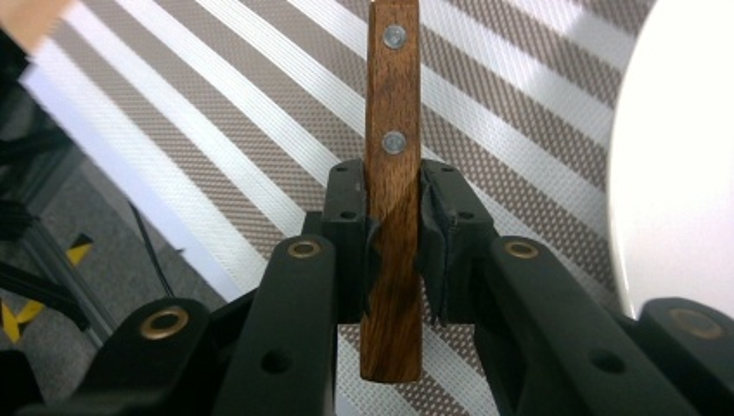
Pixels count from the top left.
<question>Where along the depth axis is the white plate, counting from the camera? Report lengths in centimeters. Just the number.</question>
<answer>8.5</answer>
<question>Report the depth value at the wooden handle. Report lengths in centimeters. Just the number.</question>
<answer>10.0</answer>
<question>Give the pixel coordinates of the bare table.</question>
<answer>not in the image</answer>
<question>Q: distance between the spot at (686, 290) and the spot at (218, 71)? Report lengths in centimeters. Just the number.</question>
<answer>16.8</answer>
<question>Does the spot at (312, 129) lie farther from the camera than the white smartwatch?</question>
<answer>white smartwatch not visible</answer>
